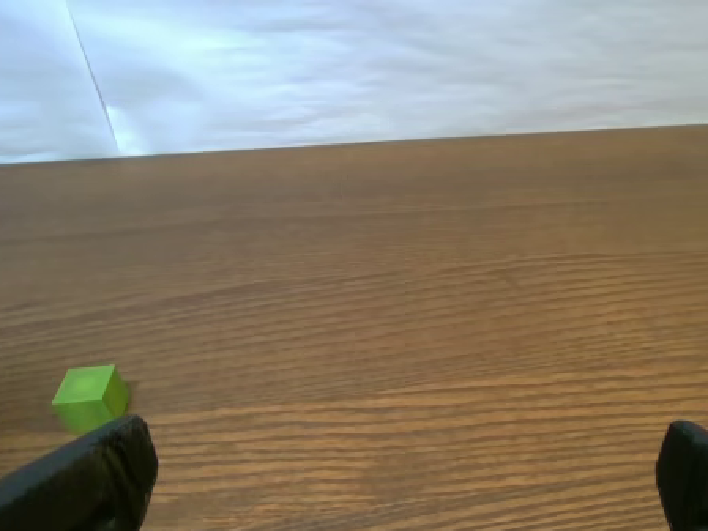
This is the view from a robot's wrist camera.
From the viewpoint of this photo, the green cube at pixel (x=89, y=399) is 11.2 in away.
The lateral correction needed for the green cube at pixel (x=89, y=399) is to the left.
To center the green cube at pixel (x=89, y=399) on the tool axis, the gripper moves 7.0 in to the left and 4.5 in down.
